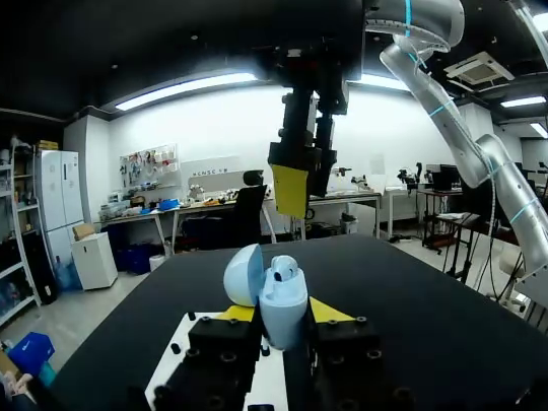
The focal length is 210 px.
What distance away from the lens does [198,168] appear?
3.03m

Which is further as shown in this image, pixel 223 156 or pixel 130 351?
pixel 223 156

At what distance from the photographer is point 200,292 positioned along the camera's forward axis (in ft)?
1.30

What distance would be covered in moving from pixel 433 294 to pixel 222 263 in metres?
0.51

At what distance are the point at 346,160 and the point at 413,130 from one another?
147.8 cm

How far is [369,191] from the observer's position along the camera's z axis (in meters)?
2.32

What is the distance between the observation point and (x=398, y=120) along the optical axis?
2.97 metres

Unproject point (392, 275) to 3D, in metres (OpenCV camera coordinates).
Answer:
(0.247, 0.144, 0.382)

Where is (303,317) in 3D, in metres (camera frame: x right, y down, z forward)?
(0.014, 0.053, 0.091)

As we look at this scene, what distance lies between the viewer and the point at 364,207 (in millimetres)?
2753

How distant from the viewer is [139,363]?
0.18 meters

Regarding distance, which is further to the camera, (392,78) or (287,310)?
(392,78)

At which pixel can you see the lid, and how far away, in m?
(244, 273), 0.092 m

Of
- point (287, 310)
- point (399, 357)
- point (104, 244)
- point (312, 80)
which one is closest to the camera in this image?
point (287, 310)

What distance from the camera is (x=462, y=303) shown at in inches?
8.71

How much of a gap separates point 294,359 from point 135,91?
368.1 centimetres

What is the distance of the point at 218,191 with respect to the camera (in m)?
3.04

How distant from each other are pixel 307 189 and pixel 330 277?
0.33 meters
